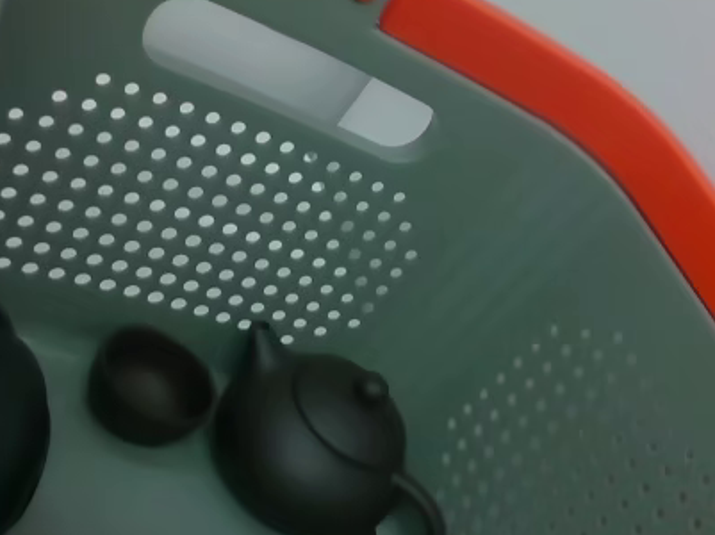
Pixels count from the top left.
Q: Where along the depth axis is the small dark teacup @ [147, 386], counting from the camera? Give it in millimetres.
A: 408 mm.
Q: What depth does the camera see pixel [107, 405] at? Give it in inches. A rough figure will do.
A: 16 in.
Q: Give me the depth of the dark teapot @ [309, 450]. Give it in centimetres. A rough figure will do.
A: 40 cm.
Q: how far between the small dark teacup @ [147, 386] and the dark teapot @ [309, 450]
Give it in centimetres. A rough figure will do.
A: 7 cm.
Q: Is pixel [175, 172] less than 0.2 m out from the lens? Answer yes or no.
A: No.
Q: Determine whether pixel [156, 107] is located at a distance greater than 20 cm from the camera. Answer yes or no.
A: Yes.
